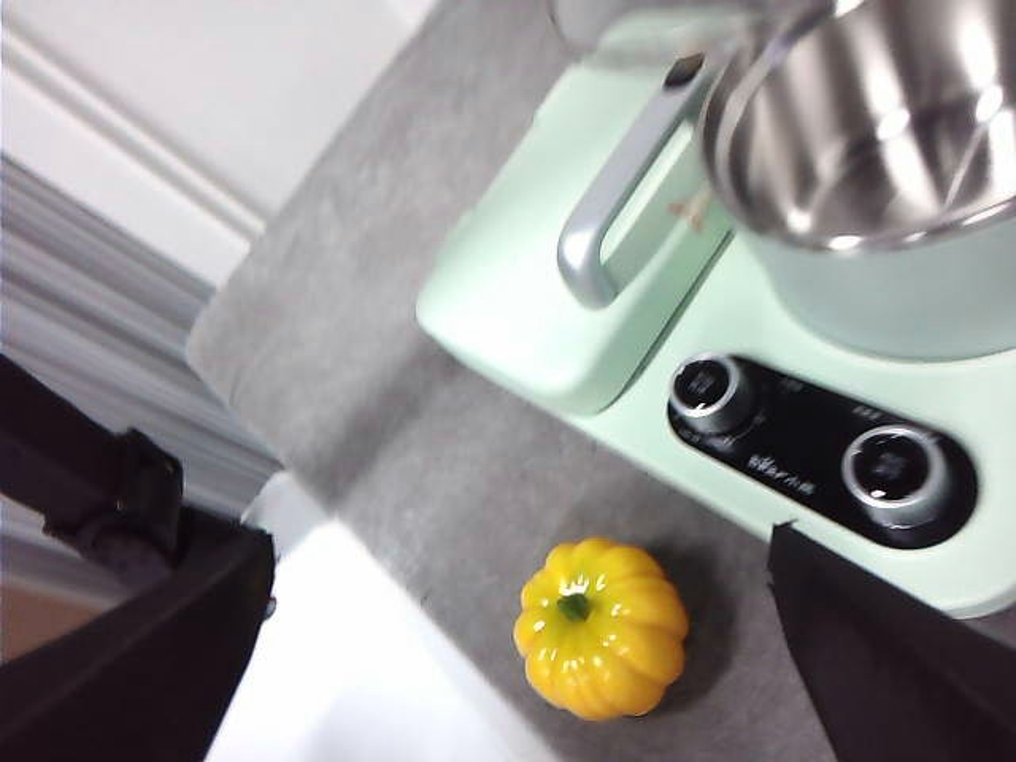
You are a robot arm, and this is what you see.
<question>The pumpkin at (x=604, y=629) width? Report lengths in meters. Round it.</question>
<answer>0.08</answer>
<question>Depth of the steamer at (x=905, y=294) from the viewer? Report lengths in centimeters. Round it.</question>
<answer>25</answer>
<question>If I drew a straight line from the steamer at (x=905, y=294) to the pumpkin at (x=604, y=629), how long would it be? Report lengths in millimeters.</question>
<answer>183</answer>
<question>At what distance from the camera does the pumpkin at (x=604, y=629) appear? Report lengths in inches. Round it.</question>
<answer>13</answer>
